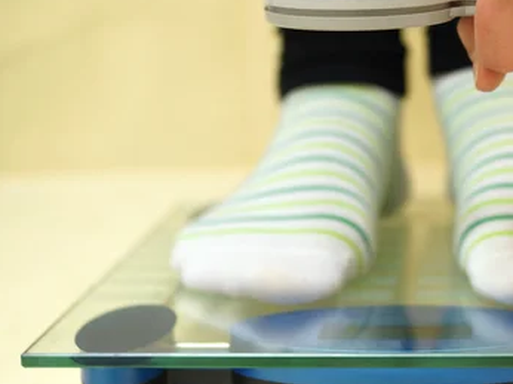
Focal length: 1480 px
| estimated depth of the striped sock seen at (303, 203) | 71.4 cm |
| true width of the striped sock seen at (303, 203) | 7.2 cm |
| true distance the glass scale platform seen at (406, 335) to the striped sock seen at (303, 203) | 10.8 cm |
| the magnifying glass seen at (366, 3) distance to camera | 59.8 cm |
